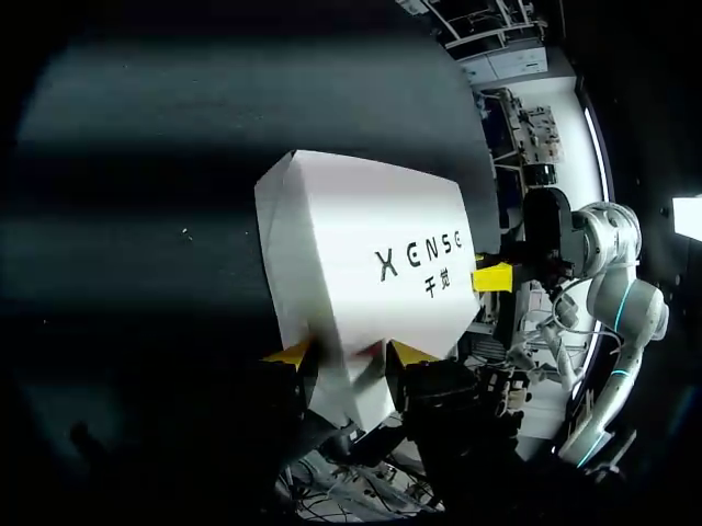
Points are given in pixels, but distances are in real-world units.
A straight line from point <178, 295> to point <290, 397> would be 0.07 m long.
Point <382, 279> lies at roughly 0.11 m from the camera.
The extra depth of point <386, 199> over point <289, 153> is 0.03 m.
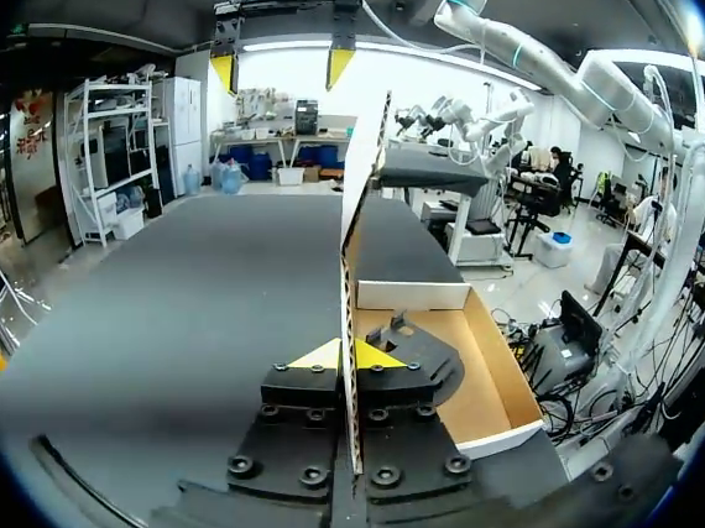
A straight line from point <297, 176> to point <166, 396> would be 4.07 m long.
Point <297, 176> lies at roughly 3.89 m from the camera.
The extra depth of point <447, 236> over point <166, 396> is 1.72 m.
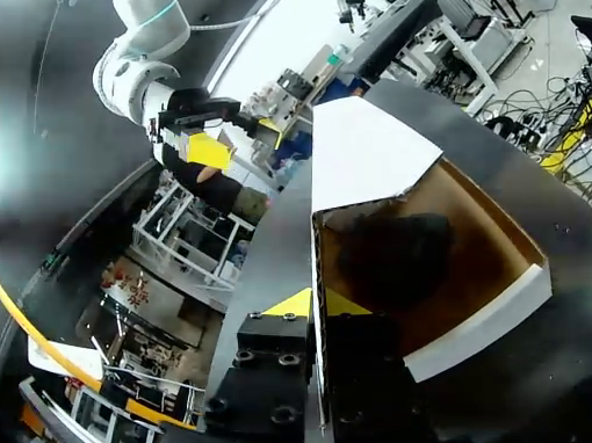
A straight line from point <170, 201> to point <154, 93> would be 3.74 m long.
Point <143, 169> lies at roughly 4.04 m from the camera.
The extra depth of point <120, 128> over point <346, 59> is 1.52 m.
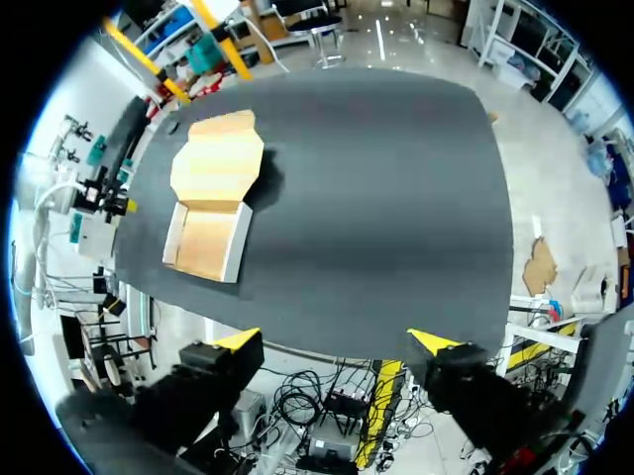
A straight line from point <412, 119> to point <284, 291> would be 0.44 m long.
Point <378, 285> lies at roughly 0.32 m from the camera.
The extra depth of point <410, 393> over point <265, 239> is 0.56 m.
